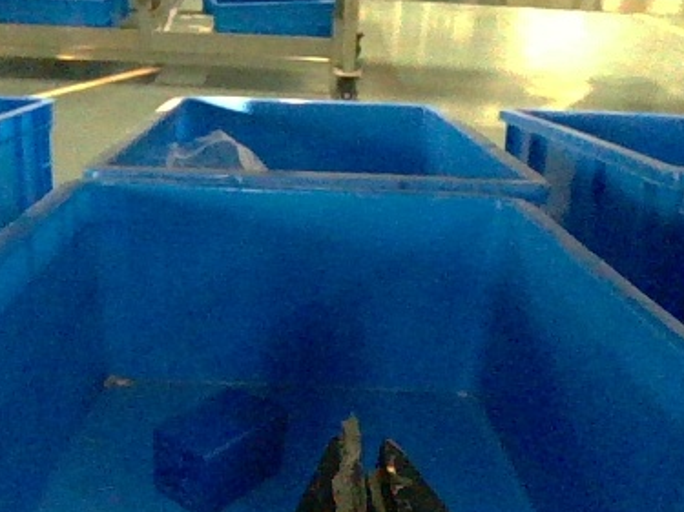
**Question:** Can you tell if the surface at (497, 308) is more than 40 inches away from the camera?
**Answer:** No

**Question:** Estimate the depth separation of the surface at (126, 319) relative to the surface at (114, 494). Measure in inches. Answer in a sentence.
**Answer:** That's about 4.4 inches.

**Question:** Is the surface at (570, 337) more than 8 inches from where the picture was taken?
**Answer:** Yes

